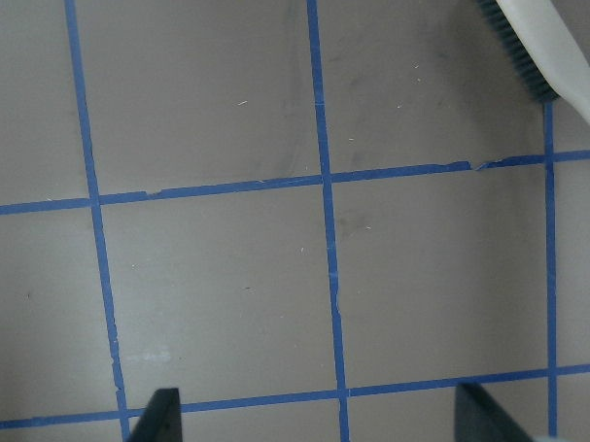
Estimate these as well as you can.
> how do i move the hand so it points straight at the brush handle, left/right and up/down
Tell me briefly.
You'd go 8.5 inches right and 8.9 inches up.
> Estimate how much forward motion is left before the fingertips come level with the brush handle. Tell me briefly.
The brush handle: 10.8 inches.
